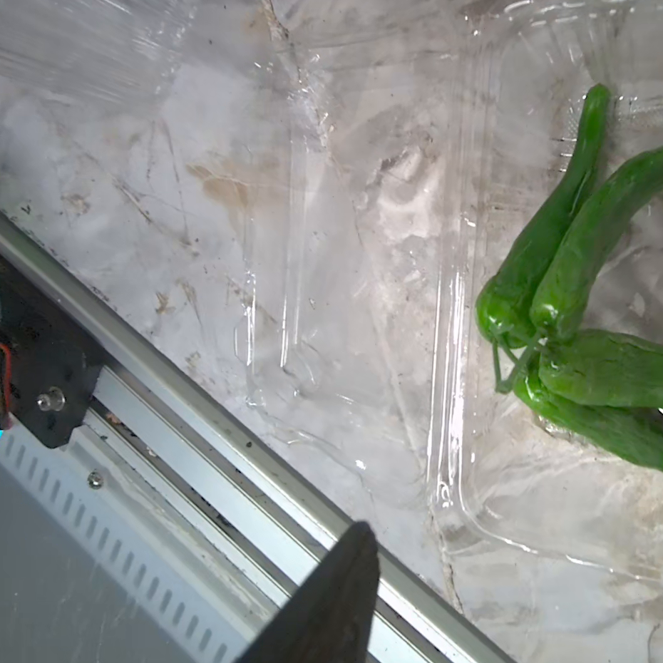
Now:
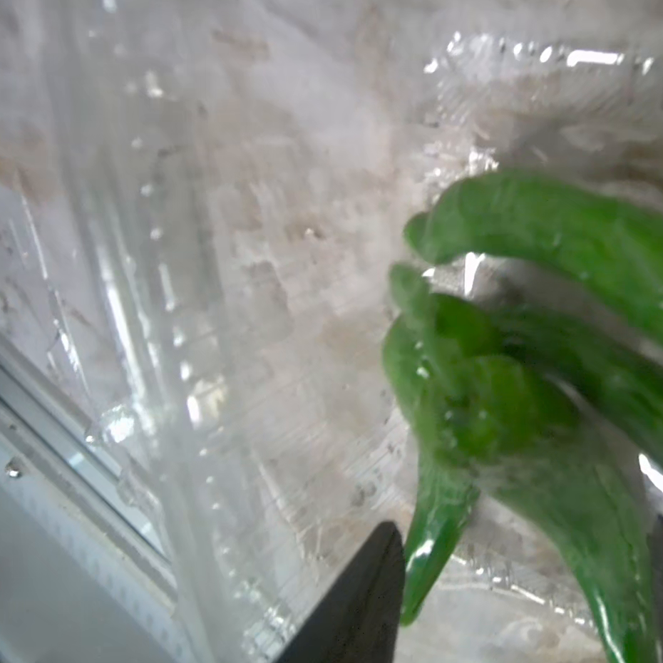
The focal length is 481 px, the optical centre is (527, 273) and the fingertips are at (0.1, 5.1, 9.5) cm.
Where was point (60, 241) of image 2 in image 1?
[257, 240]
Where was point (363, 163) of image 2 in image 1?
[540, 162]
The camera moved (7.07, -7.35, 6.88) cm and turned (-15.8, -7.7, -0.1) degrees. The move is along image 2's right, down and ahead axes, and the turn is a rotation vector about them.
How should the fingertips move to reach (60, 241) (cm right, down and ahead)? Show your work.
Match in image 1: (257, 240)
Lens distortion: small
Corrected for the turn = (257, 240) rotated by (15.8, 7.7, 0.1) degrees = (324, 107)
Shift in x = 324 - 60 = 264 px
Pixels from centre = 324 - 527 = -203 px
Depth = (focal length · move right - pixels from centre · move ahead) / shift = (481 · 7.07 - (-203) · 6.88) / 264 = (3400.67 - (-1396.64)) / 264 = 4797.31 / 264 = 18.2 cm
Right of the camera = (x - centre x) · depth / focal length = (60 - 527) · 18.2 / 481 = -17.7 cm
Down from the camera = (y - centre y) · depth / focal length = (241 - 273) · 18.2 / 481 = -1.2 cm
Offset = (right, down, depth) - fingertips = (-17.7, -1.2, 18.2) - (0.1, 5.1, 9.5) = (-17.8, -6.3, 8.7) cm
Between the fingers? no
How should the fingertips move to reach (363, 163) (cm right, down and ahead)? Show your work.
Match in image 1: (540, 162)
Lens distortion: small
Corrected for the turn = (540, 162) rotated by (15.8, 7.7, 0.1) degrees = (611, 6)
Shift in x = 611 - 363 = 248 px
Pixels from centre = 611 - 527 = 84 px
Depth = (focal length · move right - pixels from centre · move ahead) / shift = (481 · 7.07 - 84 · 6.88) / 248 = (3400.67 - 577.92) / 248 = 2822.75 / 248 = 11.4 cm
Right of the camera ≈ -3.9 cm
Down from the camera ≈ -2.4 cm
Offset = (right, down, depth) - fingertips = (-3.9, -2.4, 11.4) - (0.1, 5.1, 9.5) = (-4.0, -7.5, 1.9) cm
Between the fingers? no
